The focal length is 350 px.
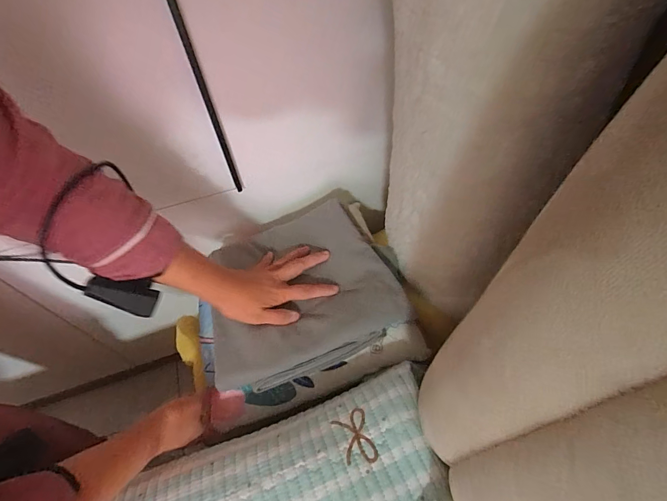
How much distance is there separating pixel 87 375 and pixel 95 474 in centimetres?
61.4

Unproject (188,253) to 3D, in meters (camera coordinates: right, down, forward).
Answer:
(-0.175, 0.004, 0.424)

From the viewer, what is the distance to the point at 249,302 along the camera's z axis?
45.0cm

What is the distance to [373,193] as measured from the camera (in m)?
0.680

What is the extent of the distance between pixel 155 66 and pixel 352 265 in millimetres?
345

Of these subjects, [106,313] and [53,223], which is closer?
[53,223]

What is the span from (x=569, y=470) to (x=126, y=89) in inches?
20.95

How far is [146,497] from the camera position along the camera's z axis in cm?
36.5

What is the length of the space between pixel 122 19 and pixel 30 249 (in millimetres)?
363

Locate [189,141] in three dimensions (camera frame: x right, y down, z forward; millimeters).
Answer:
(-199, -150, 486)

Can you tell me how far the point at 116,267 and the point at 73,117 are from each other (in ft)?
0.754

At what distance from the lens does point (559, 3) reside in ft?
0.654

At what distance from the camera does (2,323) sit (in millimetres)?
624

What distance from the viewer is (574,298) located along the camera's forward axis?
131 mm

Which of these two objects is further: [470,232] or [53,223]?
[470,232]

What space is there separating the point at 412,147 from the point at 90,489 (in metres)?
0.434

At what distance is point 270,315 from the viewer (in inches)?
18.01

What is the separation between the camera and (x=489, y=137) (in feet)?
0.921

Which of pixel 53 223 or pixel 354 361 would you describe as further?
pixel 354 361

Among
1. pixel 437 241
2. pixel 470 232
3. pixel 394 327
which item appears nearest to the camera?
pixel 470 232

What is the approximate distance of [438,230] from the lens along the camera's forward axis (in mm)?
403

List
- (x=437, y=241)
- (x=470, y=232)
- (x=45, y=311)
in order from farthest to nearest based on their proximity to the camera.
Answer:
(x=45, y=311) > (x=437, y=241) > (x=470, y=232)

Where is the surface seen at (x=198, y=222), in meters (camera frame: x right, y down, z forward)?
(-0.221, -0.046, 0.575)
